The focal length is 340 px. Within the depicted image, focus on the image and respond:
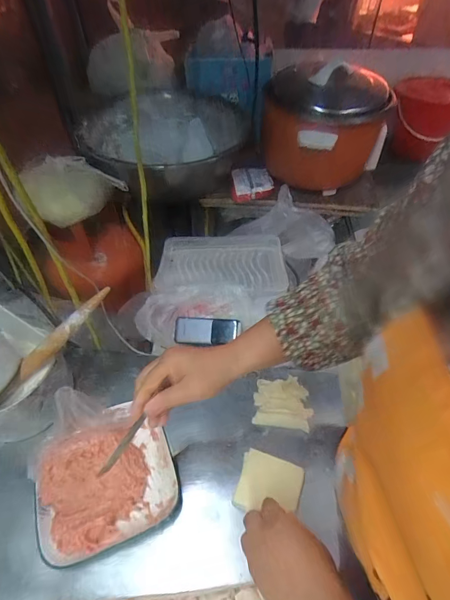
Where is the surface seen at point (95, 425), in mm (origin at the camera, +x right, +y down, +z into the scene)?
(-183, 178, 477)

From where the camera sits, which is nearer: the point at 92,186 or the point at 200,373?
the point at 200,373

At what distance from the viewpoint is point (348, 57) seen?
905 mm

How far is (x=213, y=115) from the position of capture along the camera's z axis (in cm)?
108.2

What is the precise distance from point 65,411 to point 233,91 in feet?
3.393

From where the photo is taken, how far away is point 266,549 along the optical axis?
34.7cm

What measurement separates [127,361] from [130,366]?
0.012 meters

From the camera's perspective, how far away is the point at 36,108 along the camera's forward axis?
1299 millimetres

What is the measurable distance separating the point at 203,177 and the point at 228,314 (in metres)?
0.476

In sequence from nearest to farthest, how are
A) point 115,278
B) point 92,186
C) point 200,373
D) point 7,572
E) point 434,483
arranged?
1. point 434,483
2. point 200,373
3. point 7,572
4. point 92,186
5. point 115,278

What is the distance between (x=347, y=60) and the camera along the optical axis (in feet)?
2.943

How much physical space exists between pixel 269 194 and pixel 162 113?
0.424 m

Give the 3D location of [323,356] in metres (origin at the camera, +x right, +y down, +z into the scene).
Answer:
(0.120, 0.068, 0.410)

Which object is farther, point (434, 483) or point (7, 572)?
point (7, 572)

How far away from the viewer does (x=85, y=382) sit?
594 mm

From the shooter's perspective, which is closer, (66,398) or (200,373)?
(200,373)

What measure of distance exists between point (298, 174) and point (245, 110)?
0.302m

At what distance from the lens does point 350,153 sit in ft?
3.560

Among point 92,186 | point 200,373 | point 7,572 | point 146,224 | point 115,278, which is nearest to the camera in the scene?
point 200,373

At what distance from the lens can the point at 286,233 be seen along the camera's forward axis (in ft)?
2.936

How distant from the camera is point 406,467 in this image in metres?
0.204

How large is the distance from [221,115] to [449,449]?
115.7 centimetres

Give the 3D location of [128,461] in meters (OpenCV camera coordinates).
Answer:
(-0.137, 0.231, 0.480)
